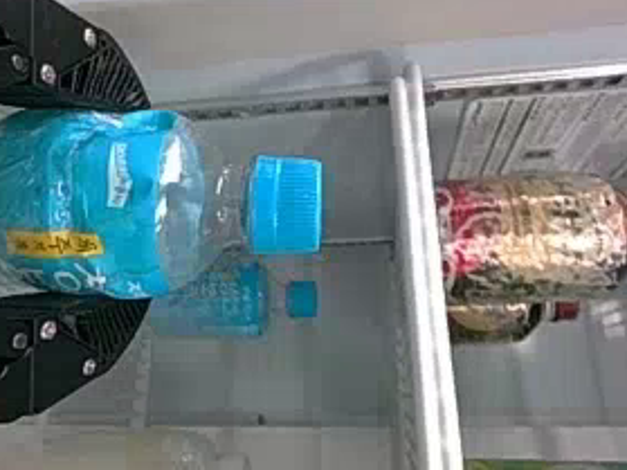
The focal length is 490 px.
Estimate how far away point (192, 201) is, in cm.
15.4
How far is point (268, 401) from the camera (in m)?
0.531
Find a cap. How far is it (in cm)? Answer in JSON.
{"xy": [284, 226], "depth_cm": 15.3}
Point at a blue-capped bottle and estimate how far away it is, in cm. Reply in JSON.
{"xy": [79, 203], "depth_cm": 13.9}
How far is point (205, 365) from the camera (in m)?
0.552
